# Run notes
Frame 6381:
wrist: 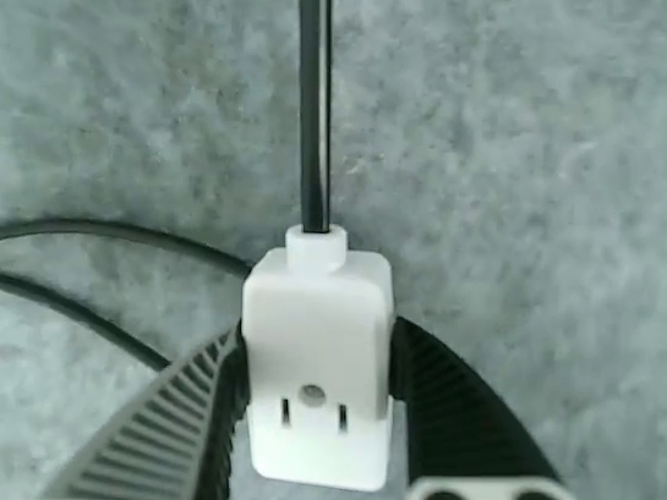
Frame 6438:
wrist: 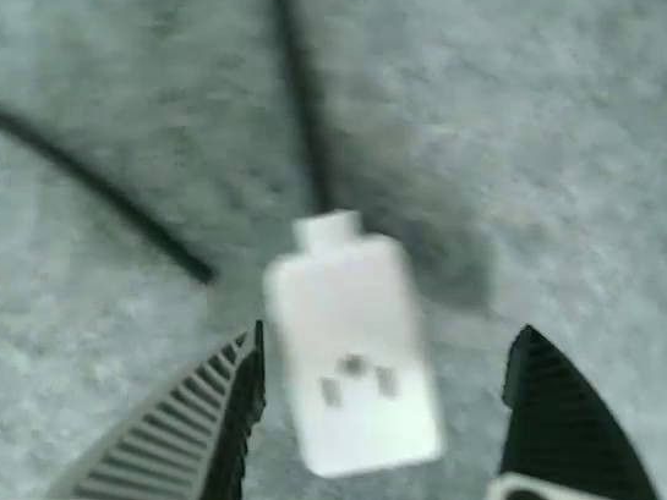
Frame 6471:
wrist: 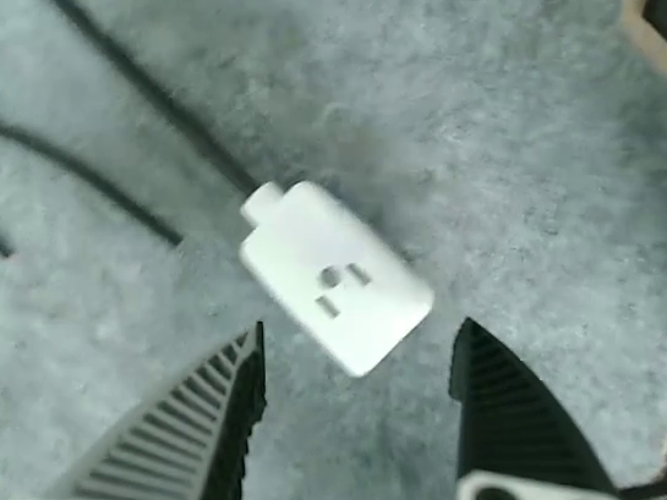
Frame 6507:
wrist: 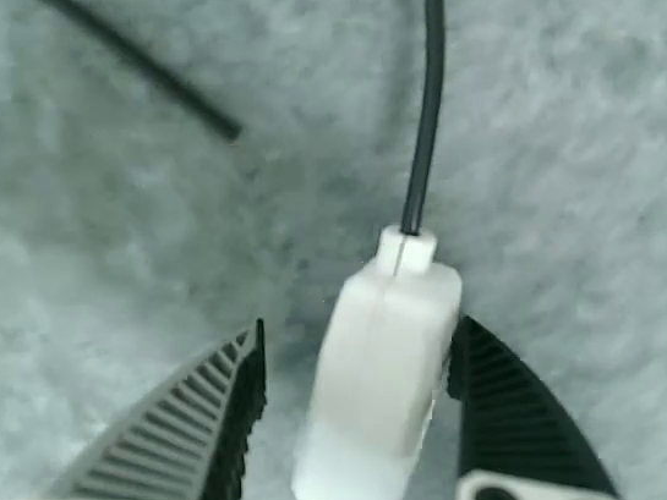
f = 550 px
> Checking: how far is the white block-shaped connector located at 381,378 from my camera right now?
Around 10.5 centimeters.
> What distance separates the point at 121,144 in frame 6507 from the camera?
11.6 centimeters or so.
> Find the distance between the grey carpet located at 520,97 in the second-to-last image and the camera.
15.7 centimeters.
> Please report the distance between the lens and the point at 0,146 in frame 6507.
Depth: 11.7 centimeters.
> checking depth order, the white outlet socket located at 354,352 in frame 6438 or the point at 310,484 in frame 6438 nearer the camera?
The white outlet socket located at 354,352 in frame 6438 is in front.
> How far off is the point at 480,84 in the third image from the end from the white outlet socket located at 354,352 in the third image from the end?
About 6.6 centimeters, straight-line.
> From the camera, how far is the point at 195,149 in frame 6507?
Close to 11.5 centimeters.
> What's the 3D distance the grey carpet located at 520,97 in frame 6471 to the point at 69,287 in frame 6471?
Roughly 15.5 centimeters in a straight line.
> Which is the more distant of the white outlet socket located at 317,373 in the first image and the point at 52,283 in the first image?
I think the point at 52,283 in the first image.
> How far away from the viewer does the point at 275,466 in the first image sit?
12.4 centimeters, roughly.
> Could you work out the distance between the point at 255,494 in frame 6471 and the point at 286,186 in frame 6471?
Looks like 10.7 centimeters.
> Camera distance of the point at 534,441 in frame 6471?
Depth: 8.8 centimeters.
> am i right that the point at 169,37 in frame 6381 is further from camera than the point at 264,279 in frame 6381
yes
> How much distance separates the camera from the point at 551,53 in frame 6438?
Depth: 12.1 centimeters.
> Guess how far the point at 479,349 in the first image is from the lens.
It's about 14.5 centimeters away.
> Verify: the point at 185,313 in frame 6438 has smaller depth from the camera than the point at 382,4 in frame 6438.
no
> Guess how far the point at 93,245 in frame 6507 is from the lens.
I'd say 12.4 centimeters.
